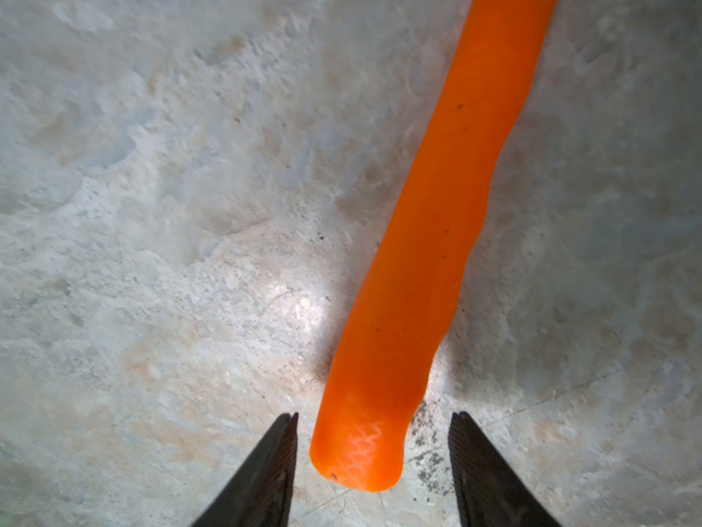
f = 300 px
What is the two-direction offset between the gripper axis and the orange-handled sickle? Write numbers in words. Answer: One inch right; four inches up
